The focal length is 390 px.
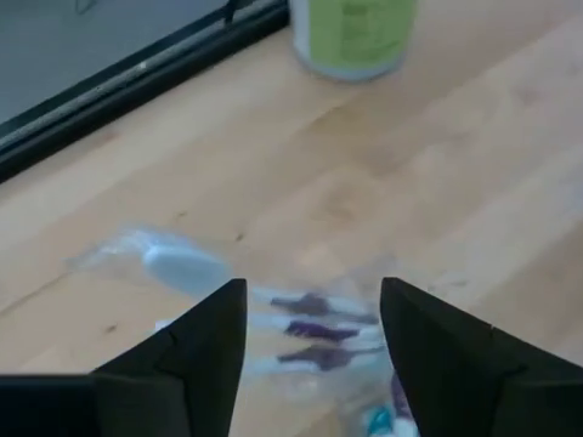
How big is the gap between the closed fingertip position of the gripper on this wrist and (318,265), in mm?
174

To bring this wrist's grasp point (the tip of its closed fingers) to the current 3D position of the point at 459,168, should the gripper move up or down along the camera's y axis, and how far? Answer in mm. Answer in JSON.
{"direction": "up", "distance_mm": 59}

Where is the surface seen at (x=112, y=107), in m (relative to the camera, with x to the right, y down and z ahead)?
(-0.161, -0.100, 0.347)

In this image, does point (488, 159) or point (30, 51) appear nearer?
point (488, 159)

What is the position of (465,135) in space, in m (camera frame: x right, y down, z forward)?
(0.139, -0.066, 0.320)

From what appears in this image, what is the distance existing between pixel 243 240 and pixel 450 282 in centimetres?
14.8

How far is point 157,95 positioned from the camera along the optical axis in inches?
14.22

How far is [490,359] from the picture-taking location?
0.06m

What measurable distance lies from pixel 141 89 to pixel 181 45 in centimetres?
5.8

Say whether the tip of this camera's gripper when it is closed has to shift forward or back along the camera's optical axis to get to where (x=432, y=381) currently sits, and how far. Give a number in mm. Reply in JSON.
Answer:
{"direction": "back", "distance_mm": 31}

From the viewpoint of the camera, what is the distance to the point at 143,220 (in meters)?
0.31

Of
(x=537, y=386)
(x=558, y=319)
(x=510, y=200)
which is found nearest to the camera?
(x=537, y=386)

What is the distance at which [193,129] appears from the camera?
34.4cm

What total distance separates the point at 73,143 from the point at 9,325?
16.3 centimetres

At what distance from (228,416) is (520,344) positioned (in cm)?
6.0

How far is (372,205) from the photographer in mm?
299

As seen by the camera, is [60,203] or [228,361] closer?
[228,361]

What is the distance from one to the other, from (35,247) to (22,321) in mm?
59

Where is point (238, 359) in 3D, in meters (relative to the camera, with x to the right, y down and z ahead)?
(-0.013, 0.034, 0.093)

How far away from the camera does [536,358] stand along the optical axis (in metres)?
0.06

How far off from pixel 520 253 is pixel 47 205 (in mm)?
367

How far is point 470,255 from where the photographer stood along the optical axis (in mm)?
278

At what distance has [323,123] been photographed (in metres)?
0.34

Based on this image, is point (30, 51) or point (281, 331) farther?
point (30, 51)

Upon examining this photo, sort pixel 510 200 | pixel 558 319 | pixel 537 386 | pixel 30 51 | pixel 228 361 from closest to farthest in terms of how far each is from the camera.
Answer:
pixel 537 386 < pixel 228 361 < pixel 558 319 < pixel 510 200 < pixel 30 51

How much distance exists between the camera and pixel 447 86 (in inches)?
13.45

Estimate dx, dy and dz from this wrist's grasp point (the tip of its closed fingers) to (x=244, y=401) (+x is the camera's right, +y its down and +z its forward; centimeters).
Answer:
(-3.5, 9.6, 13.7)
